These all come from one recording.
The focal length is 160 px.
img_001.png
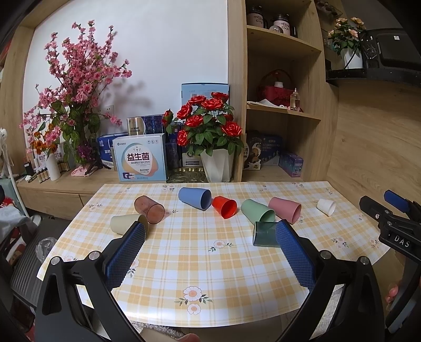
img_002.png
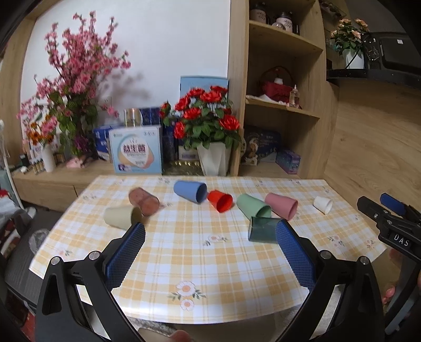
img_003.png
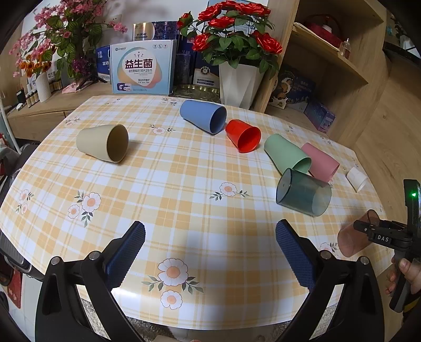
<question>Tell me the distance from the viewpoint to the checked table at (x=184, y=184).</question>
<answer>From where the picture was taken, the checked table at (x=184, y=184) is about 27.2 centimeters away.</answer>
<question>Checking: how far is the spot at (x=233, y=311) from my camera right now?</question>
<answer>From the look of it, the spot at (x=233, y=311) is 14.9 centimeters from the camera.</answer>
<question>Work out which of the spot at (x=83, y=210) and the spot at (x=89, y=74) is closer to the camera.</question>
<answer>Depth-wise, of the spot at (x=83, y=210) and the spot at (x=89, y=74), the nearer is the spot at (x=83, y=210).</answer>
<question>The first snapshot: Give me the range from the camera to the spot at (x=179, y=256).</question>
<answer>The distance between the lens and the spot at (x=179, y=256) is 36.8 centimeters.</answer>
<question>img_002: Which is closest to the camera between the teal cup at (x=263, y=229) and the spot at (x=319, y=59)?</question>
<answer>Of the teal cup at (x=263, y=229) and the spot at (x=319, y=59), the one in front from the camera's view is the teal cup at (x=263, y=229).</answer>
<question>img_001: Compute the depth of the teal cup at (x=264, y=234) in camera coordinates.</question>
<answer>The image puts the teal cup at (x=264, y=234) at a depth of 37.5 centimeters.</answer>
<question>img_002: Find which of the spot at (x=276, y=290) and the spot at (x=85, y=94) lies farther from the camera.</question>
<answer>Of the two, the spot at (x=276, y=290) and the spot at (x=85, y=94), the farther is the spot at (x=85, y=94).</answer>
